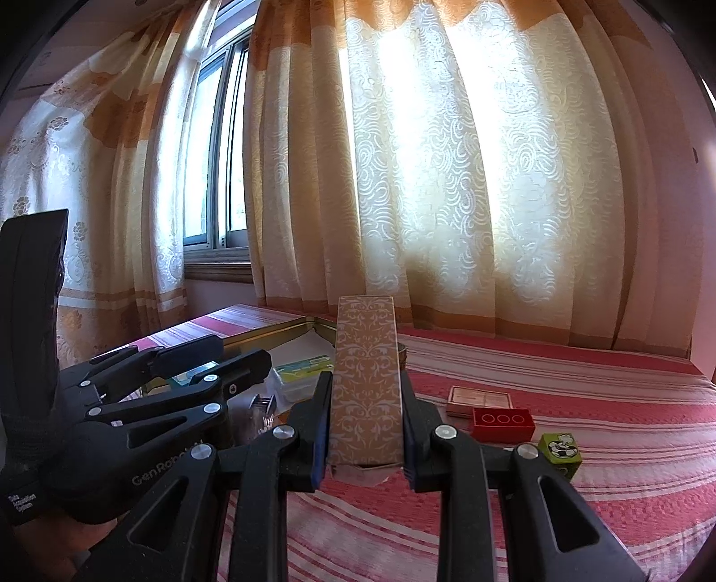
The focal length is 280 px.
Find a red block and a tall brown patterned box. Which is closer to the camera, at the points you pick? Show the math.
Red block: pixel (493, 425), depth ≈ 21.8 cm
Tall brown patterned box: pixel (366, 405), depth ≈ 9.2 cm
Comparison: 9.2 < 21.8
Closer to the camera: tall brown patterned box
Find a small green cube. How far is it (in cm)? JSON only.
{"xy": [560, 449], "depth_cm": 15.6}
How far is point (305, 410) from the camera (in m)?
0.088
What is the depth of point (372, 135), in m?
0.431
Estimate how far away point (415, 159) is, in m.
0.457
